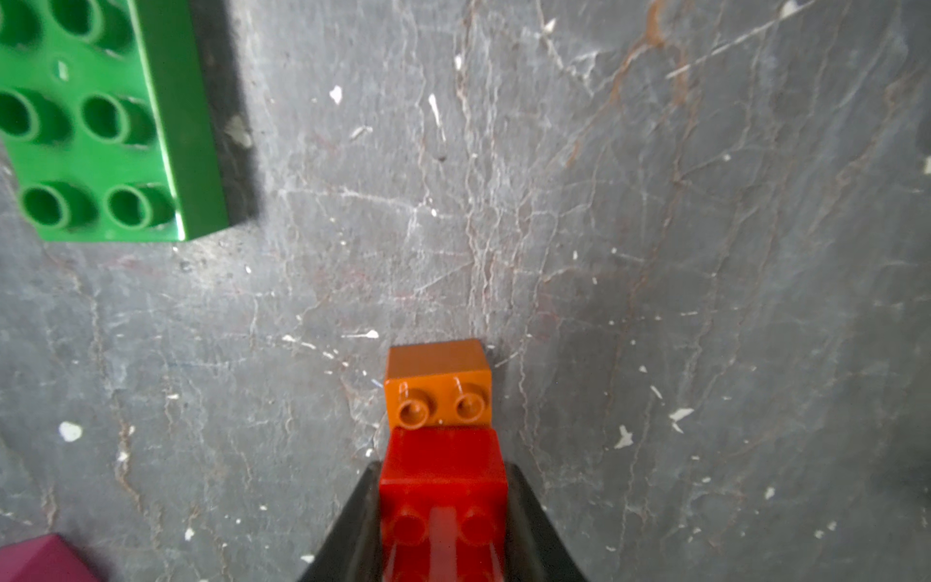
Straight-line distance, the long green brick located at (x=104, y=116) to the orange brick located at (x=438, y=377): 9.2 cm.
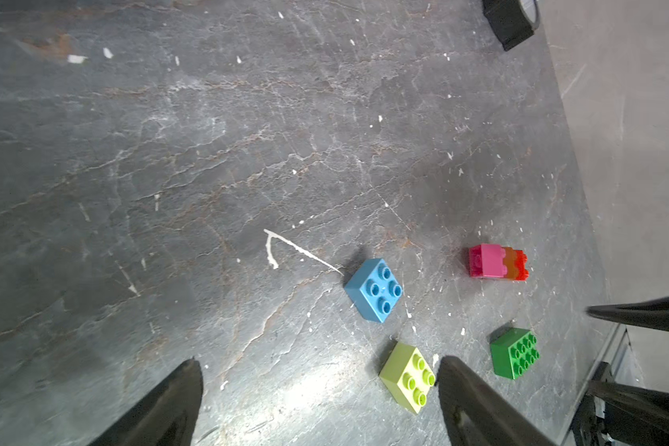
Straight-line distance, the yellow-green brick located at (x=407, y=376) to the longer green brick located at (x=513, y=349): 17.4 cm.
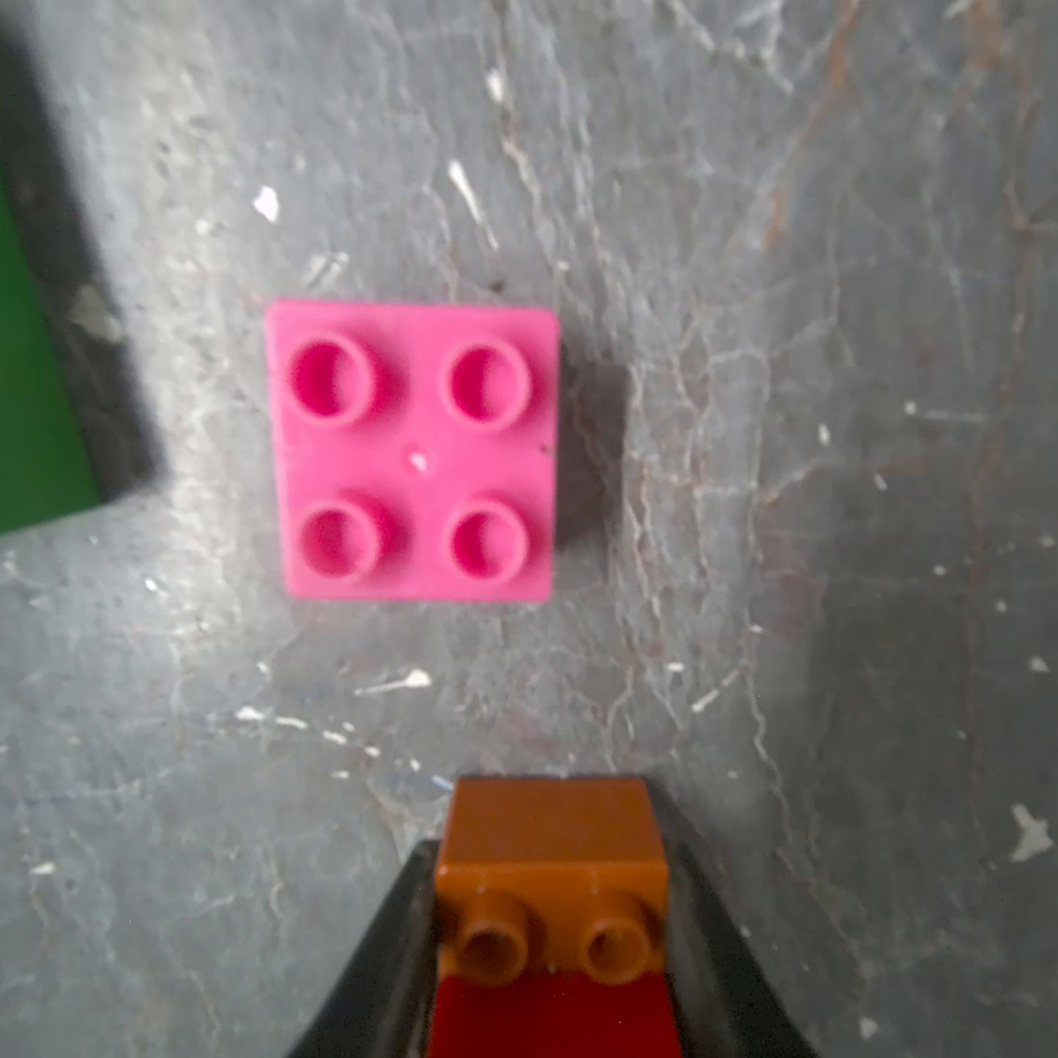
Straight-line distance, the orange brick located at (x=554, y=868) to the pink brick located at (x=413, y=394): 6.0 cm.
